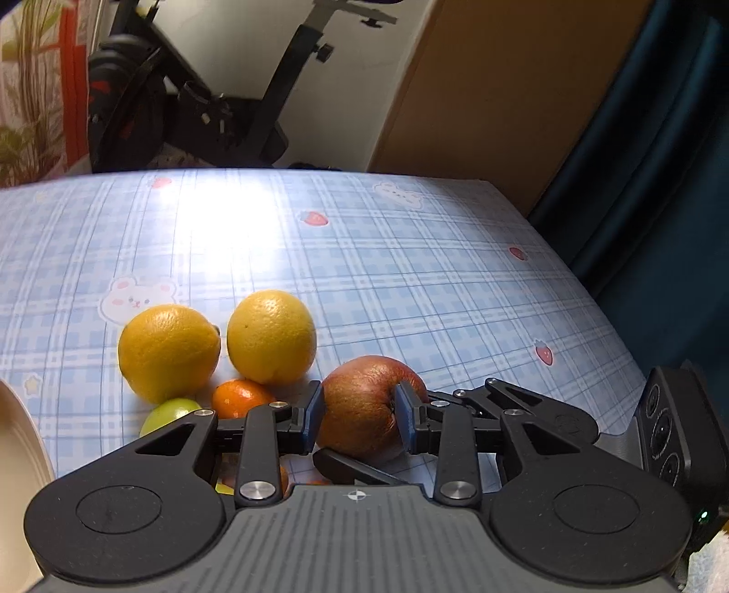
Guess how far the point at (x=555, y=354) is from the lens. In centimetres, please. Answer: The point at (x=555, y=354) lies at roughly 32.2 centimetres from the camera.
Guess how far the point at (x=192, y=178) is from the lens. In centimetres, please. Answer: The point at (x=192, y=178) lies at roughly 32.1 centimetres from the camera.
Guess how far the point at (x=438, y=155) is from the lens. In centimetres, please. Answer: The point at (x=438, y=155) lies at roughly 54.0 centimetres from the camera.
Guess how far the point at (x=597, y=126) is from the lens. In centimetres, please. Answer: The point at (x=597, y=126) lies at roughly 42.6 centimetres from the camera.
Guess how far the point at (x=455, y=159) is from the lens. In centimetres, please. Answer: The point at (x=455, y=159) lies at roughly 54.3 centimetres from the camera.
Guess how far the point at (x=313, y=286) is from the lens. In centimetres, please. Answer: The point at (x=313, y=286) lies at roughly 27.6 centimetres from the camera.
